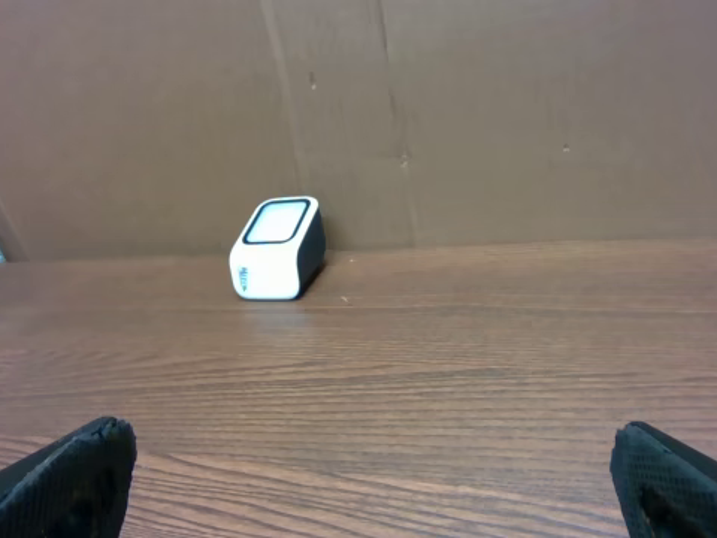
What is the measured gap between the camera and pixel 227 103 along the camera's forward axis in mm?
654

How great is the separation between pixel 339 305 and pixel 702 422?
0.346 metres

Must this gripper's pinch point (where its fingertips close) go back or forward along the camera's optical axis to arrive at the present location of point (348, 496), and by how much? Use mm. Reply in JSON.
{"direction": "forward", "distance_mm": 215}

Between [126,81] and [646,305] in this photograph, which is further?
[126,81]

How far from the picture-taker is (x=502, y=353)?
0.412 meters

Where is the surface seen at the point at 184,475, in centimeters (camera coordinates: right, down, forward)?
(-12.4, 14.9, 35.4)

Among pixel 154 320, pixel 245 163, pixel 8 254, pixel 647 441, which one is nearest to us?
pixel 647 441

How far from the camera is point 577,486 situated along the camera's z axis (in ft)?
0.929

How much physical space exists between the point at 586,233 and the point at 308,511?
17.68 inches

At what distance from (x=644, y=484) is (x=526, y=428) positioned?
26.9 cm

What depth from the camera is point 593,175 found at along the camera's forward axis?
539 millimetres

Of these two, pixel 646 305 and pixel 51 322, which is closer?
pixel 646 305

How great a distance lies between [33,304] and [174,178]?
26.4 cm

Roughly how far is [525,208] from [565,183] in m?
0.055

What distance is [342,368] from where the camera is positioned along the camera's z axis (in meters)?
0.435

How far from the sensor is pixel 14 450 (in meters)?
0.418

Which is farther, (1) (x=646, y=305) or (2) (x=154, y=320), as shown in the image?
(2) (x=154, y=320)

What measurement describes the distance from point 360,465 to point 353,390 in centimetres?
8.0

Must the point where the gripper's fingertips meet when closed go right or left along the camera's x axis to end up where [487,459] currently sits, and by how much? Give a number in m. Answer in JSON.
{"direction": "right", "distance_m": 0.080}

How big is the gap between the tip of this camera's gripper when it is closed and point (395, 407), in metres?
0.293

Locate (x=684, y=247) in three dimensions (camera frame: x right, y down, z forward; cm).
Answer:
(36.3, -2.4, 51.7)

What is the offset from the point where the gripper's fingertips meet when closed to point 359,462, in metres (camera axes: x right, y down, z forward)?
(-0.004, 0.099, 0.240)

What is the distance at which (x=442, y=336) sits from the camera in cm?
44.9

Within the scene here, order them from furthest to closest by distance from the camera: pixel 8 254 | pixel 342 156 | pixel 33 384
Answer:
pixel 8 254
pixel 342 156
pixel 33 384

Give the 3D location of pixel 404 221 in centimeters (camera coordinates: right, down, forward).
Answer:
(6.2, -6.3, 64.4)

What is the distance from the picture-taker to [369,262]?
0.631 metres

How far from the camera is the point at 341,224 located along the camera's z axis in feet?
2.220
